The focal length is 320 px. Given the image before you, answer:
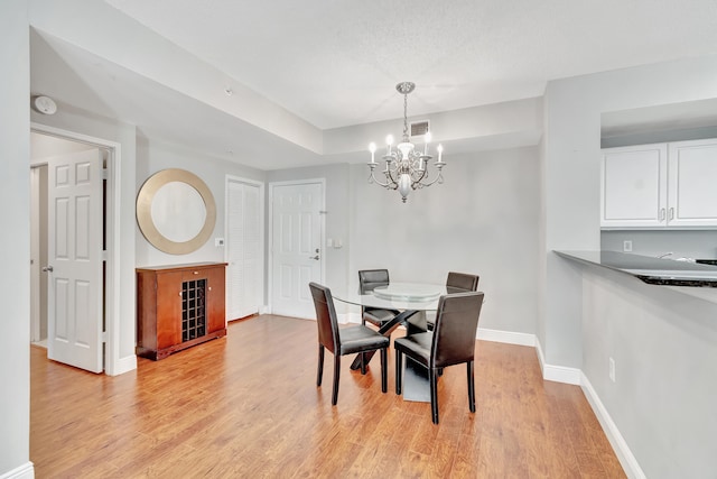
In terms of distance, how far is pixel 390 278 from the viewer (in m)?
4.47

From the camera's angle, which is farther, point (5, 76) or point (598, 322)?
point (598, 322)

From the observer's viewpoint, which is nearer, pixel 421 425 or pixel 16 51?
pixel 16 51

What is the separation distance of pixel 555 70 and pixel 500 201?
1.54 meters

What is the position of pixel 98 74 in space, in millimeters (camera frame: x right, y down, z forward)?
(-1697, -1073, 2102)

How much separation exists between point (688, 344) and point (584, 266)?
1577 mm

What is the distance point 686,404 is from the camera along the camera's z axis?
1.22m

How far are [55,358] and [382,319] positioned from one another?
3275mm

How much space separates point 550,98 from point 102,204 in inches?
162

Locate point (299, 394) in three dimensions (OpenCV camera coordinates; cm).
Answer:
(-47, 124, 258)

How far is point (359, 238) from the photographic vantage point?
4.71 metres

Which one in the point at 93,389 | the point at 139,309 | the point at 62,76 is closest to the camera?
the point at 62,76

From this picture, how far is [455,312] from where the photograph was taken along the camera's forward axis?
2135mm

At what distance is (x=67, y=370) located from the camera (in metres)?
3.01

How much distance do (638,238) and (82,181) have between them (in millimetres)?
5505

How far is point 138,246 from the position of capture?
3.52 meters

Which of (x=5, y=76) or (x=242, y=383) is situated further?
(x=242, y=383)

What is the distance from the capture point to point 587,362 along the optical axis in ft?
8.51

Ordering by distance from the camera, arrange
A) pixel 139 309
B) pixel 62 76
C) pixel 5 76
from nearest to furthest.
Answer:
pixel 5 76, pixel 62 76, pixel 139 309

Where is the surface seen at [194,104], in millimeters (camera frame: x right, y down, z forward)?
(-1316, -1078, 2586)

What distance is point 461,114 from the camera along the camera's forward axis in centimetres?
347

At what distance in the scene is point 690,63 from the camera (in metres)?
2.48

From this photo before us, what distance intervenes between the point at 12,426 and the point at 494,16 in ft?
11.2
